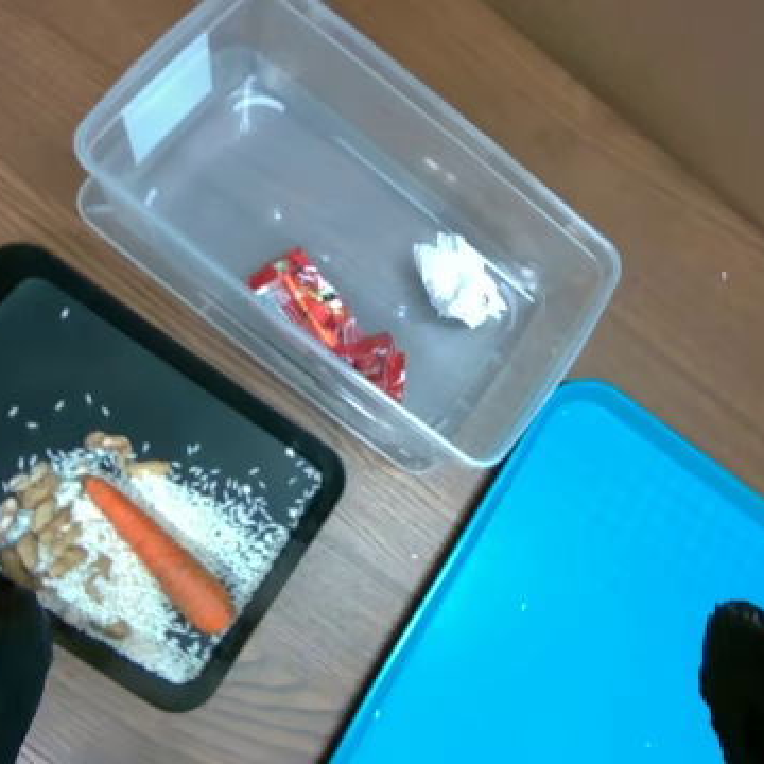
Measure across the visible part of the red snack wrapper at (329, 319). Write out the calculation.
Physical span ≈ 12.7 cm
Opposite edges: (270, 263), (403, 390)
Apparent span = √((403 - 270)² + (390 - 263)²) = 184 px
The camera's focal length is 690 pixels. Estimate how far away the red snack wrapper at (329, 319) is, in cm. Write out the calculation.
Depth = focal length · physical span / apparent span = 690 · 12.7 / 184 = 47.6 cm
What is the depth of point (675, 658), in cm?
52.7
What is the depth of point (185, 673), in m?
0.441
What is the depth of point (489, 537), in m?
0.510
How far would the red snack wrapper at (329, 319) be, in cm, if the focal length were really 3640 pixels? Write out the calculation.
Depth = focal length · physical span / apparent span = 3640 · 12.7 / 184 = 251.2 cm
